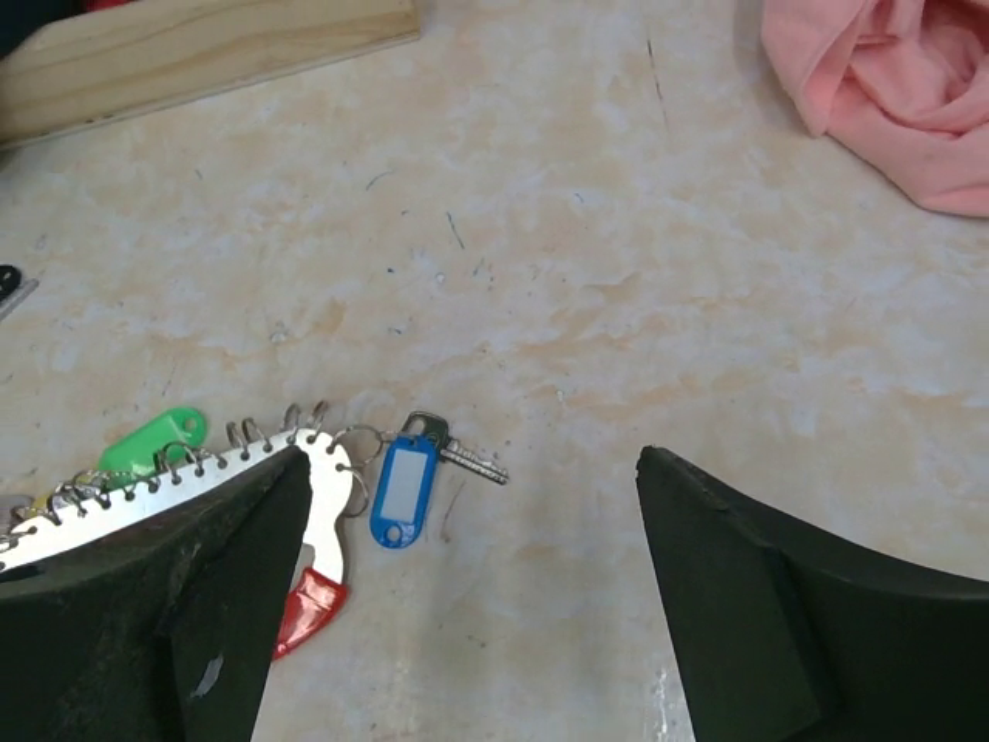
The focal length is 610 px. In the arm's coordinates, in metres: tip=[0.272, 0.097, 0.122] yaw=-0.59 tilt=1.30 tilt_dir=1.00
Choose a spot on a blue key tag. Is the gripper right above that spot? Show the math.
Blue key tag: at (399, 509)
Spot straight below the gripper: (505, 536)
Error right in the picture ≈ -0.045 m
Error up in the picture ≈ 0.011 m
Picture right, in the arm's axes = (cos(yaw), sin(yaw)) = (cos(-0.59), sin(-0.59)) = (0.831, -0.556)
Picture up, in the arm's axes = (-sin(yaw), cos(yaw)) = (0.556, 0.831)
Move = error right × picture right + error up × picture up = -0.045 × (0.831, -0.556) + 0.011 × (0.556, 0.831) = (-0.031, 0.034) m
Target = tip + move = (0.272, 0.097) + (-0.031, 0.034) = (0.241, 0.131) m
Length of the move = √((-0.031)² + 0.034²) = 0.046 m
Lined up (within 0.02 m)? 0.046 ≥ 0.02, so no
